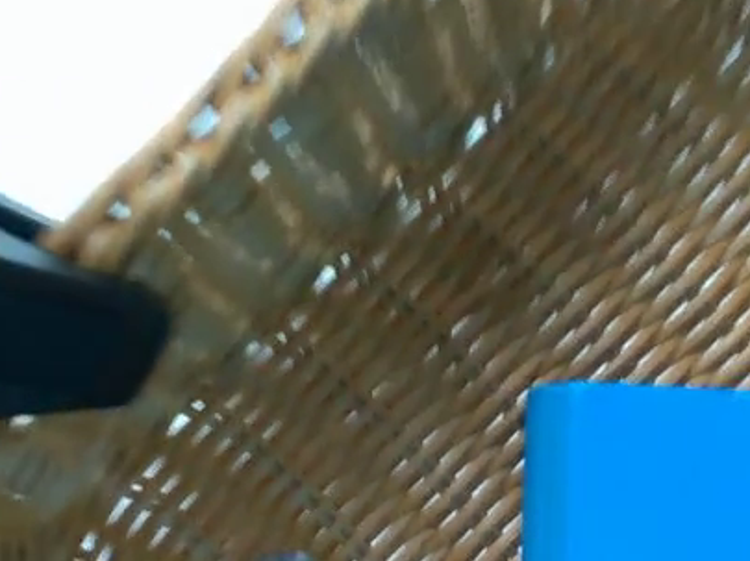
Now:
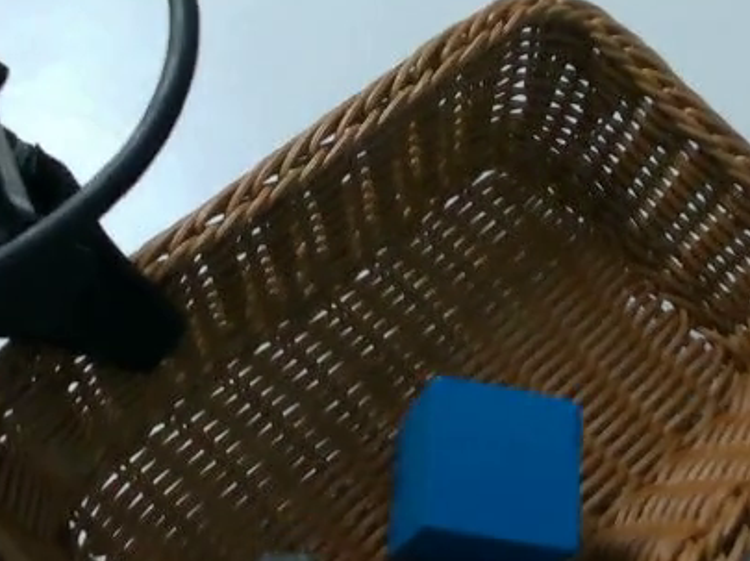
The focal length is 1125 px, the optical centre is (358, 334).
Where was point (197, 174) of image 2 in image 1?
out of view
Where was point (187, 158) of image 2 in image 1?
out of view
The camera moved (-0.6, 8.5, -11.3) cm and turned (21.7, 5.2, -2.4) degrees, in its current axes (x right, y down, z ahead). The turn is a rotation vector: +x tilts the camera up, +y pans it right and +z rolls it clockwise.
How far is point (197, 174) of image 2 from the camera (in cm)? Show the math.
In image 1: out of view, so can't triangulate
Estimated depth ~ 53.7 cm
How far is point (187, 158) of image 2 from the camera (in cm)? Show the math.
In image 1: out of view, so can't triangulate
Estimated depth ~ 54.3 cm
